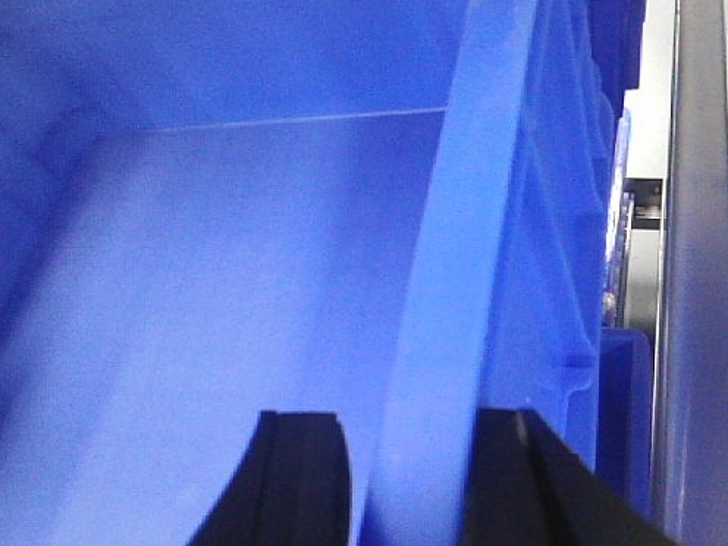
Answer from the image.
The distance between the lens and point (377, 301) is 12.3 in.
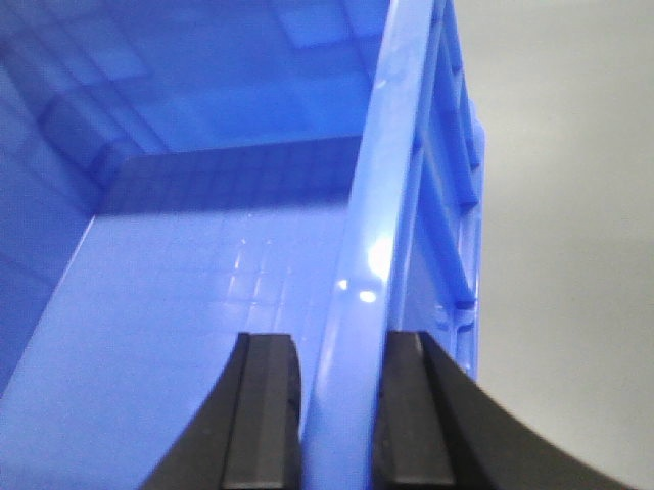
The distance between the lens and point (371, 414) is 4.0 in.
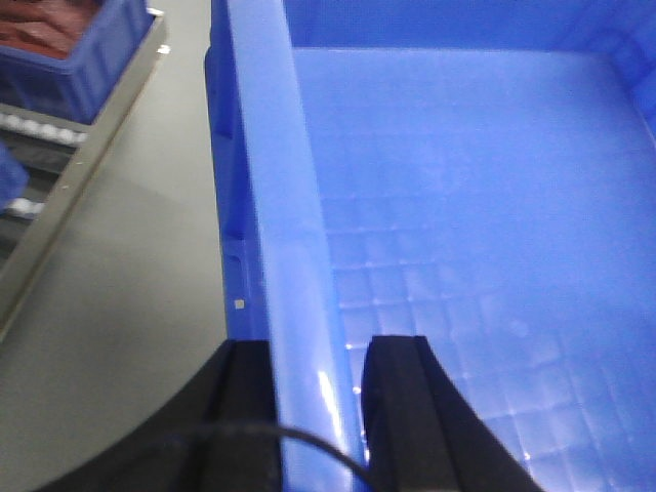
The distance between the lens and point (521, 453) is 10.3 in.
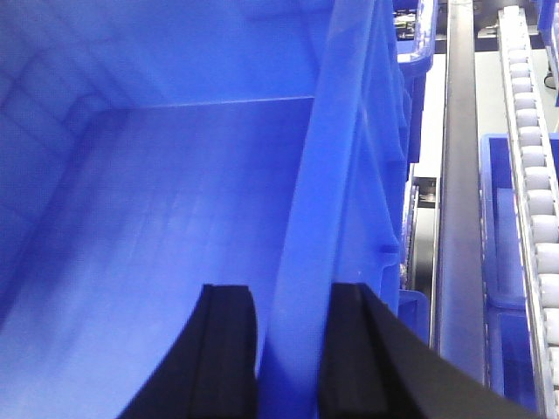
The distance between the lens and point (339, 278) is 5.1 in.
